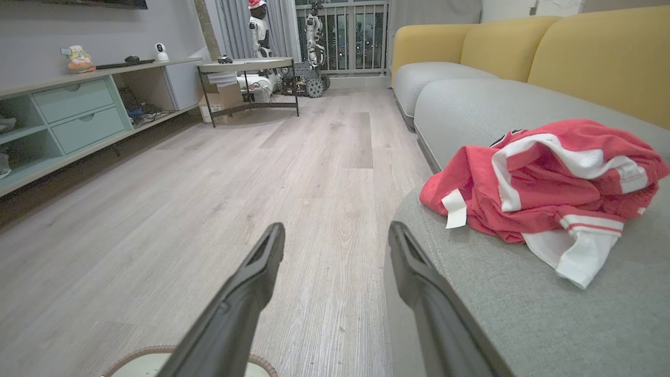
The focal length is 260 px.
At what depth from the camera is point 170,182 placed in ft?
4.45

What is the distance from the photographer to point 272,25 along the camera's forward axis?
11.004ft

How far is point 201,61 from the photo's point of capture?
2.23 m

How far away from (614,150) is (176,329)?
86.9 cm

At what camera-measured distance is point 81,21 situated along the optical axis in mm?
1721

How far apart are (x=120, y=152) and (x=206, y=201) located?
1174 mm

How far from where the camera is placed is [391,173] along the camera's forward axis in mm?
1320

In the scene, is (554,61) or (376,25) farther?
(376,25)

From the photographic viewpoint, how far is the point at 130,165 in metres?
1.60

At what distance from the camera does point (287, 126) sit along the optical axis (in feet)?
7.03

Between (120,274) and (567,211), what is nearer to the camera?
(567,211)

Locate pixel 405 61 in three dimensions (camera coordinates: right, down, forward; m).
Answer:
(0.738, -1.318, 2.692)

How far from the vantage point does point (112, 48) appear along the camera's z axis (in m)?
1.93

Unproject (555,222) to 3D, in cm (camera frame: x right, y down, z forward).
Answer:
(24.6, 3.8, 28.8)

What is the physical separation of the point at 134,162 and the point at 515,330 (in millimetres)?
2035

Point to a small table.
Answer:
[246,79]

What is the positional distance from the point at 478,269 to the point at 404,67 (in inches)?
98.64

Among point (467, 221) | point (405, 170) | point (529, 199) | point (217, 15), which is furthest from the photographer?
point (217, 15)

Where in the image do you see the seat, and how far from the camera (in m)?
(523, 303), 0.259 m
